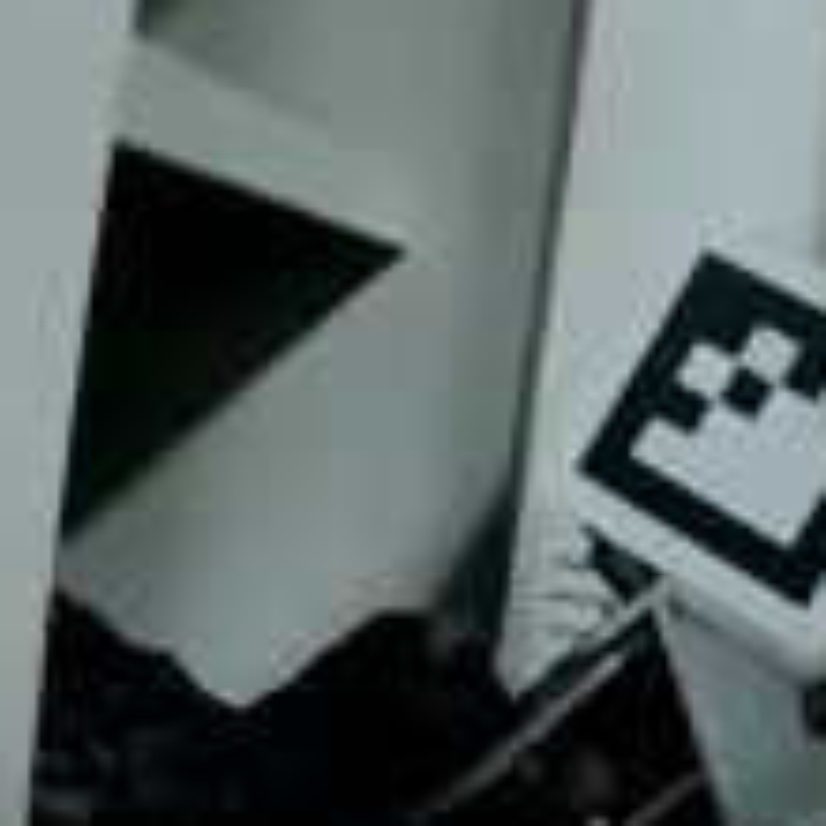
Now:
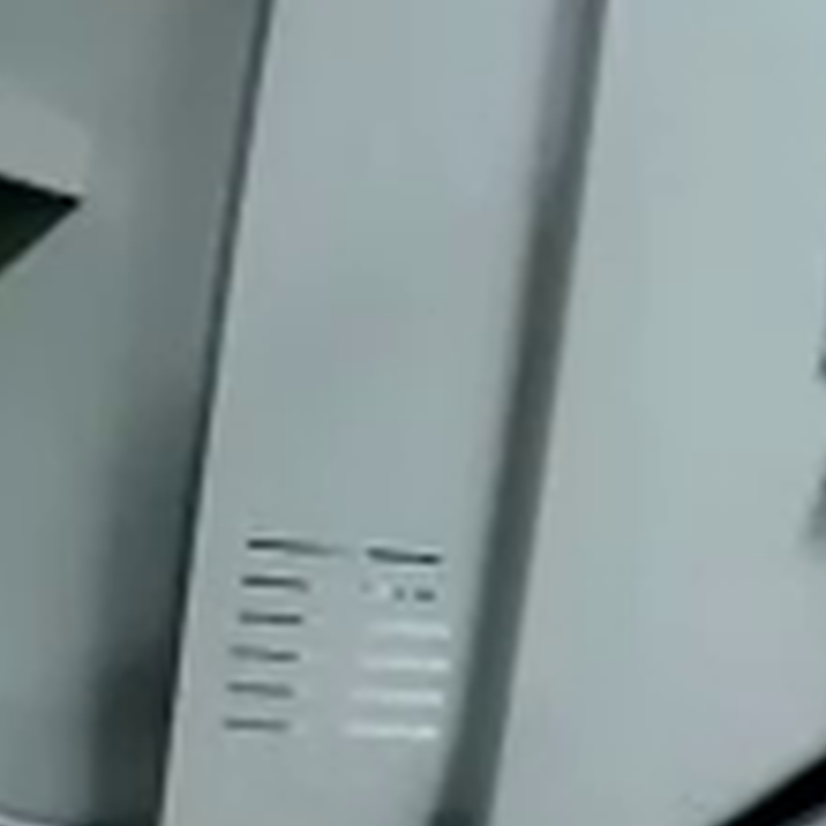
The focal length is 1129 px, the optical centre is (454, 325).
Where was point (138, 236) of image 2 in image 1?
[462, 285]
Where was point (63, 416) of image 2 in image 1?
[392, 444]
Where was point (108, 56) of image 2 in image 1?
[433, 117]
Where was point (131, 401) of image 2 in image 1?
[456, 440]
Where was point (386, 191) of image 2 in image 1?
[688, 239]
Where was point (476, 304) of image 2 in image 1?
hidden
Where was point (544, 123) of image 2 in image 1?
out of view
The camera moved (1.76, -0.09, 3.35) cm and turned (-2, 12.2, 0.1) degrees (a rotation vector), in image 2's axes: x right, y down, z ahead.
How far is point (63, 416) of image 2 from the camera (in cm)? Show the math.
Same point in image 1: (392, 444)
Lens distortion: too large to triangulate
Depth ≈ 32.9 cm
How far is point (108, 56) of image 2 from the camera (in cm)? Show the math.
Same point in image 1: (433, 117)
Lens distortion: too large to triangulate
Depth ≈ 33.1 cm
